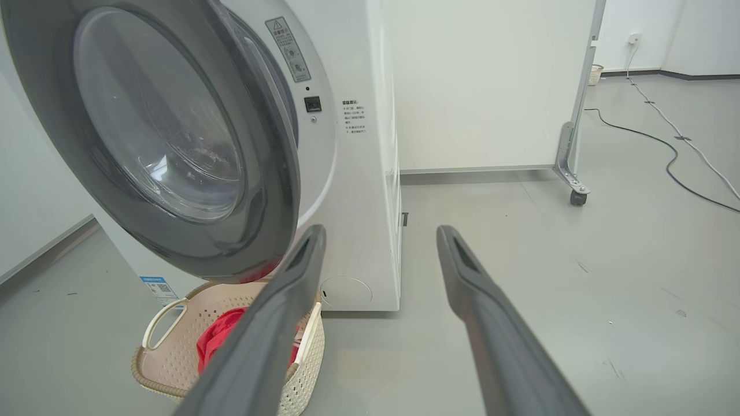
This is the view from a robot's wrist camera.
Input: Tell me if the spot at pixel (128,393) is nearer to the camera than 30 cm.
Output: no
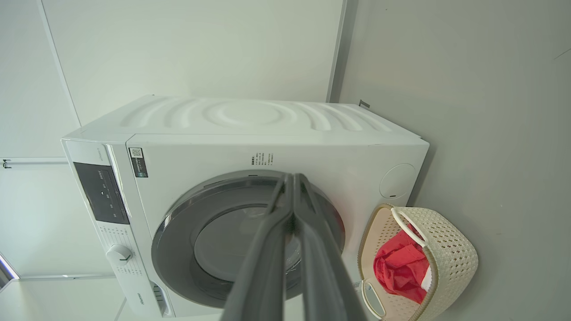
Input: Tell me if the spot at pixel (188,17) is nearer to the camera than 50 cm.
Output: no
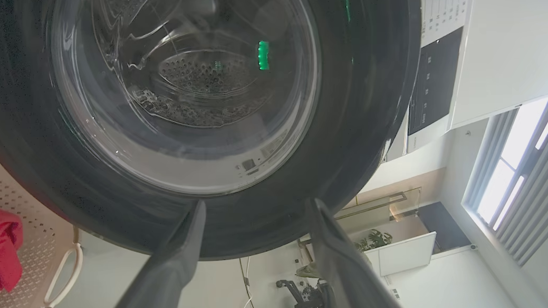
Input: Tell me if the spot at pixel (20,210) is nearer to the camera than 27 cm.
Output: no
